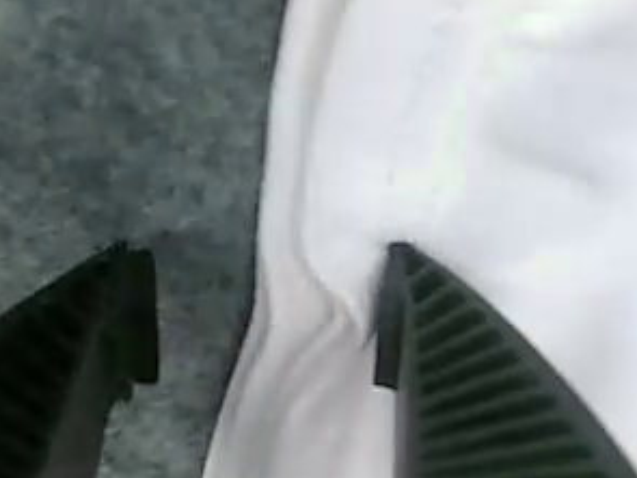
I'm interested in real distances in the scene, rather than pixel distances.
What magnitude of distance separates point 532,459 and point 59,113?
0.062 m

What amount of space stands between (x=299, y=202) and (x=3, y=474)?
4.4 centimetres

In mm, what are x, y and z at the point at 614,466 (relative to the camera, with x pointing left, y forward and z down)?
(-27, 95, 20)

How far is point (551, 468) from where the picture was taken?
0.312 feet

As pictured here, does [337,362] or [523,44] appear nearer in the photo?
[523,44]

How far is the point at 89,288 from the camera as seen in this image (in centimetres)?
11.6

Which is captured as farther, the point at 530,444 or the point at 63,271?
the point at 63,271

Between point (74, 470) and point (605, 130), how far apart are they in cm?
6.7

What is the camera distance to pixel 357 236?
0.116 meters

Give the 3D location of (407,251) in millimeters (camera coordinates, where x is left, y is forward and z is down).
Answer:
(-10, 116, 1)

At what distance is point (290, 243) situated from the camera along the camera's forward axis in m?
0.119

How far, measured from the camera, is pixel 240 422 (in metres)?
0.137

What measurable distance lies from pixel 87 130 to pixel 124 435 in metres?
0.050

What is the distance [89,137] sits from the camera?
11.3 centimetres

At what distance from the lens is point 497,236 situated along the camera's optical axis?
116 millimetres

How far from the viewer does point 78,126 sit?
0.367ft

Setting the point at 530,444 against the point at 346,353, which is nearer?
the point at 530,444

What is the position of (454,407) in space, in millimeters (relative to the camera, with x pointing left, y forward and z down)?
(-13, 102, 16)

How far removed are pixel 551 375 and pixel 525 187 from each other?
0.021m

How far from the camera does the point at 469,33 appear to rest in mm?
102

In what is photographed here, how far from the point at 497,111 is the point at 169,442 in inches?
2.68
